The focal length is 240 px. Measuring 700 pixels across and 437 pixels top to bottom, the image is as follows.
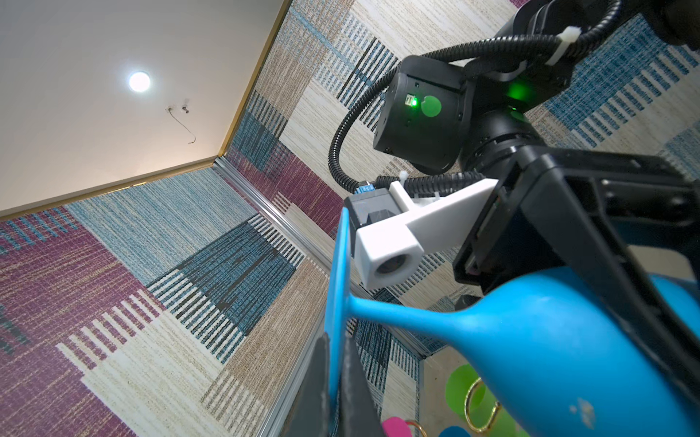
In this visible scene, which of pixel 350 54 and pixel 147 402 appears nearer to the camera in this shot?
pixel 147 402

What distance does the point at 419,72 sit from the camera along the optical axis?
18.6cm

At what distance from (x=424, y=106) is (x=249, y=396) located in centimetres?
56.9

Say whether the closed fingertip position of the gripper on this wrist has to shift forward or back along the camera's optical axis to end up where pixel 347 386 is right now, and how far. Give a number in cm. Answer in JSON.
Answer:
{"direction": "back", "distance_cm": 2.6}

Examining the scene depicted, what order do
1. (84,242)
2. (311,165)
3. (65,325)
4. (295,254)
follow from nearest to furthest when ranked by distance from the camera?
(65,325) < (84,242) < (311,165) < (295,254)

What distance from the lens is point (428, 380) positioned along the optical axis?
0.737 m

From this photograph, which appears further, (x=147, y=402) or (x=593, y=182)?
(x=147, y=402)

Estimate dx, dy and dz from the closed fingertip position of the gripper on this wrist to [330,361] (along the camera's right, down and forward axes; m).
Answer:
(-0.001, -0.007, -0.018)

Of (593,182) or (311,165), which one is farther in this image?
(311,165)

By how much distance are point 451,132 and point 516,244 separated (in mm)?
90

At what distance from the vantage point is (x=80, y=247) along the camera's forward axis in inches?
17.94

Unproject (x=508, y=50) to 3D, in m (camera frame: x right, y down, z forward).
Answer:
(0.117, -0.103, 0.166)

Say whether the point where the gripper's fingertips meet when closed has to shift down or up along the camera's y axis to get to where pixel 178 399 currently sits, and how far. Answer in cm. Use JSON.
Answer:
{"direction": "down", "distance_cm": 24.9}

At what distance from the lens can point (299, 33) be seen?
0.631m

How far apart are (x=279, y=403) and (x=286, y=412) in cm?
2.0

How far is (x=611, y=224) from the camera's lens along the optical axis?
0.084 metres

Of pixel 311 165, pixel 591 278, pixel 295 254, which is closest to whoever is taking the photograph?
pixel 591 278

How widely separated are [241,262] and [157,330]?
238 millimetres

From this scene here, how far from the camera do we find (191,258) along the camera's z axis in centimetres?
58.4

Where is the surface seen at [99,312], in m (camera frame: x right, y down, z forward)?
(-0.402, 0.162, 0.417)

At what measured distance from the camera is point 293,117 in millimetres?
718

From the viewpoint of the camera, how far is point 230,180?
840 mm

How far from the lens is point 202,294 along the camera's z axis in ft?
1.795

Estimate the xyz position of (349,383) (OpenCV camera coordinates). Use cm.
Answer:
(0.4, 4.5, 6.8)

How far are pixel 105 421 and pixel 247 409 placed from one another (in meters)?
0.213

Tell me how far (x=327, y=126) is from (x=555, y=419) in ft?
2.265

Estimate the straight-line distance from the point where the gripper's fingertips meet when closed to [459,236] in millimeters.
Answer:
101
